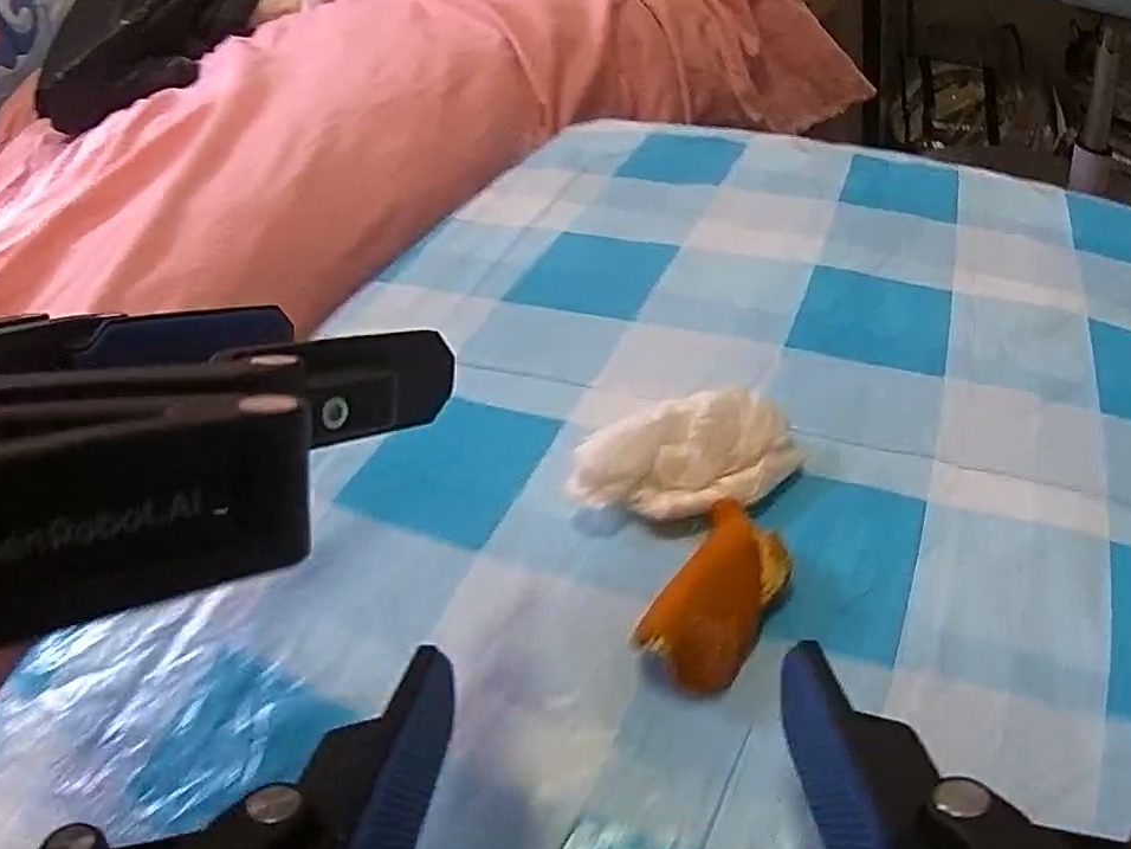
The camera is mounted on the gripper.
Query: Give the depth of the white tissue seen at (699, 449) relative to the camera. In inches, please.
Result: 7.6 inches
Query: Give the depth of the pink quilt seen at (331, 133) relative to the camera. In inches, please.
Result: 13.4 inches
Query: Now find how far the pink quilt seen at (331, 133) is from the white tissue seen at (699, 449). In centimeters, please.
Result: 29.1 centimeters
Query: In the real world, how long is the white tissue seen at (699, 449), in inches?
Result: 2.5 inches
